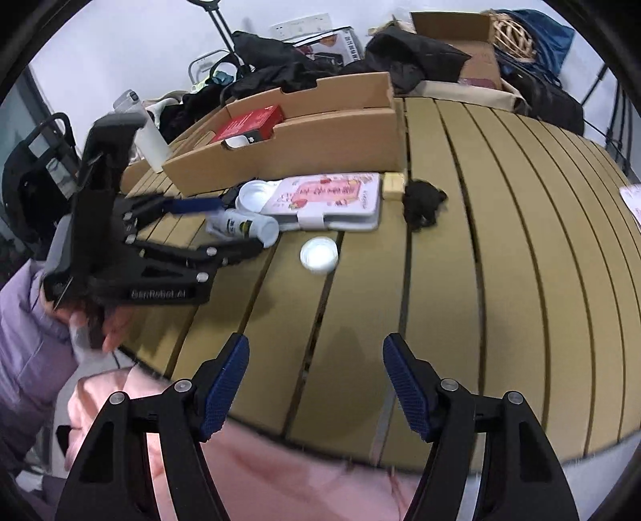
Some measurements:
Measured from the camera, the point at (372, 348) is 0.153 m away.
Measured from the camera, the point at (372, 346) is 0.154 m away.
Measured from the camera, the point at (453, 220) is 0.191 m away.
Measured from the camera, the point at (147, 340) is 0.204 m away.
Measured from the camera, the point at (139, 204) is 0.176 m away.
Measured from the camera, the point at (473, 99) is 0.336 m away.
